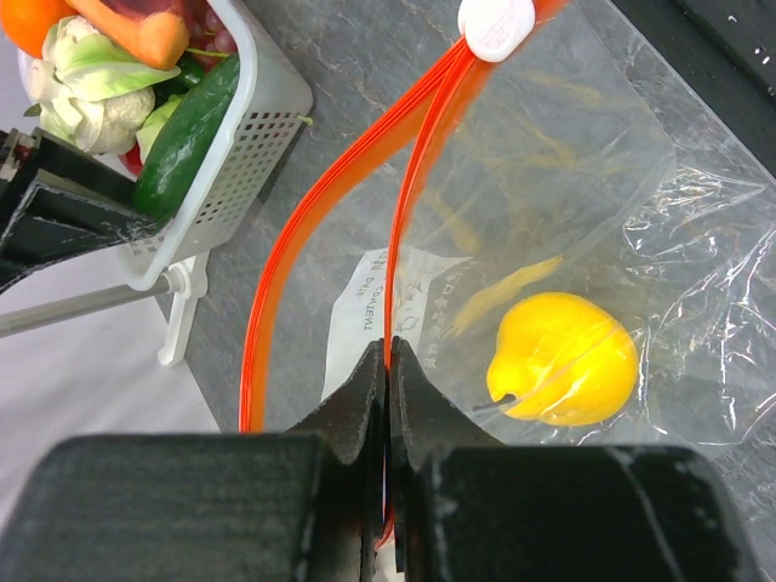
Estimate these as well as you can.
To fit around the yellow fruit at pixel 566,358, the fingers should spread 7 cm.
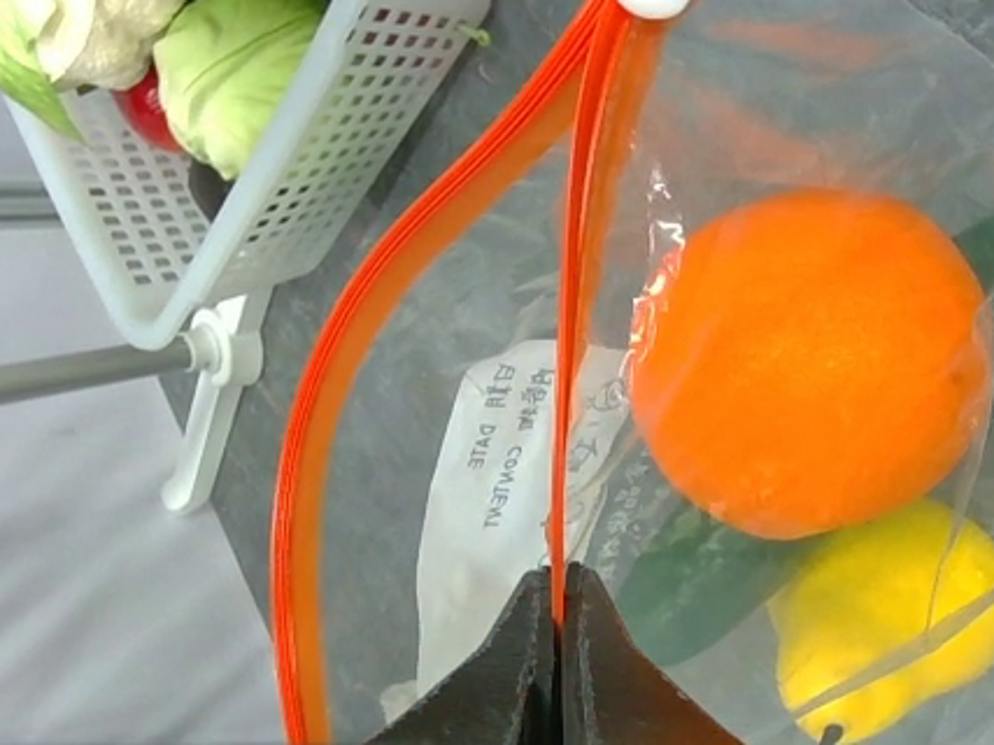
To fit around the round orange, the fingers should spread 8 cm.
